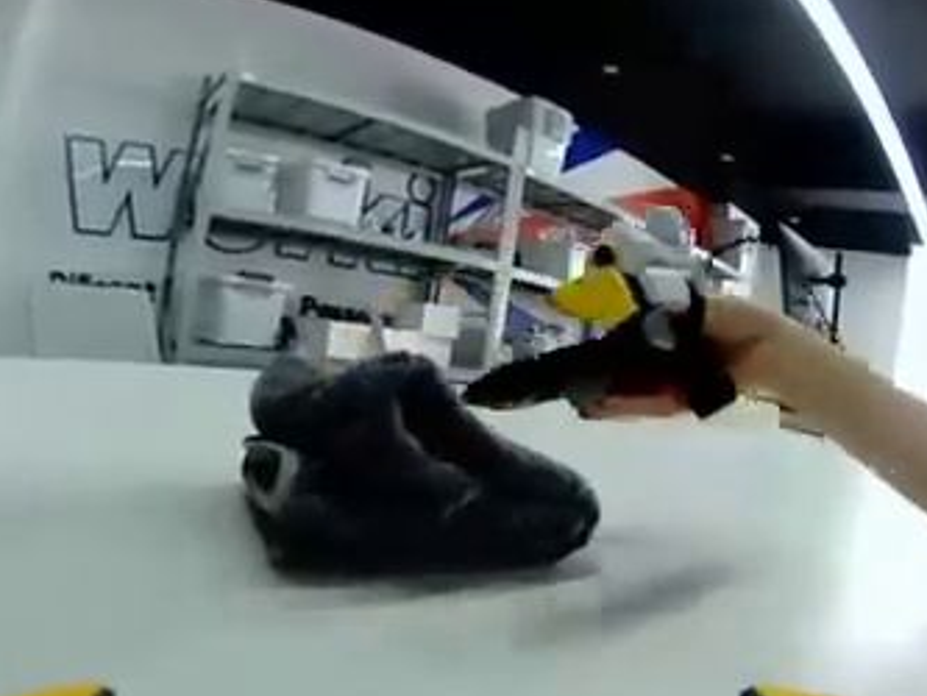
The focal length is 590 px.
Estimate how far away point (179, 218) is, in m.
2.39
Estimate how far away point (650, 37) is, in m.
3.23
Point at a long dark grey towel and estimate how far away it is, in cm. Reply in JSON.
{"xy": [377, 471], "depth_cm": 27.1}
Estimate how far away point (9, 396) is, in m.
0.56
